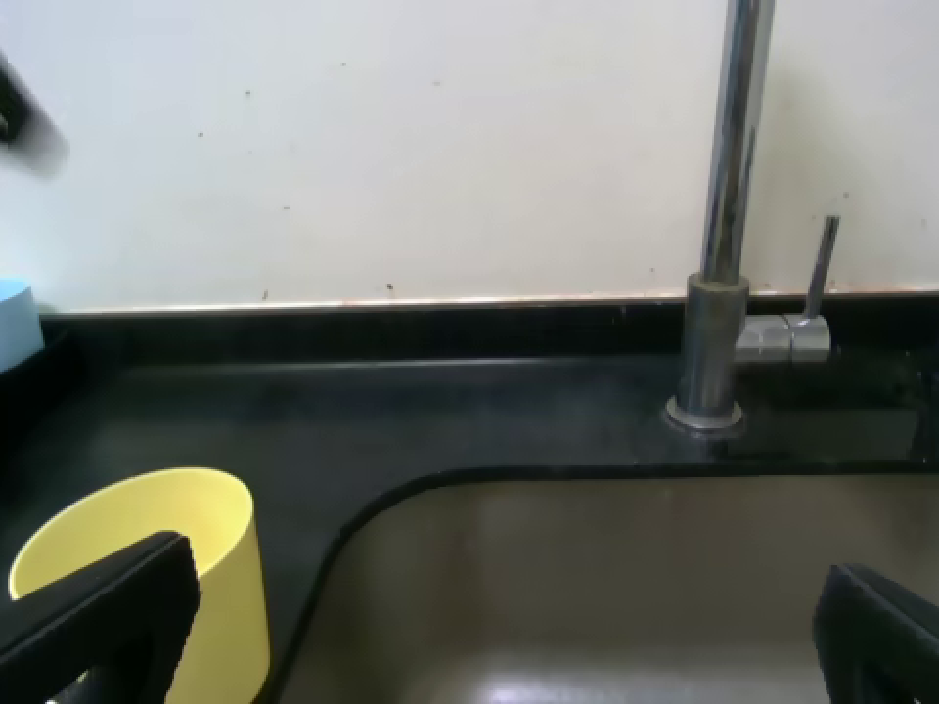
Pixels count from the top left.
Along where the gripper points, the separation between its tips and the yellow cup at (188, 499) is 12.9 centimetres.
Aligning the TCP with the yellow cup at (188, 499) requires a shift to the left.
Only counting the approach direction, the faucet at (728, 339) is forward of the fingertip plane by 27.8 centimetres.
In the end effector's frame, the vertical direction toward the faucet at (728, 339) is down.
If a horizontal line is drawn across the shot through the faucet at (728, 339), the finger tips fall below it.
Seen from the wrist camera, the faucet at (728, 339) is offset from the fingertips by 12.9 centimetres to the right.
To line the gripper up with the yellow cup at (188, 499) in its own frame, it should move 13.1 centimetres to the left and 9.7 centimetres down.
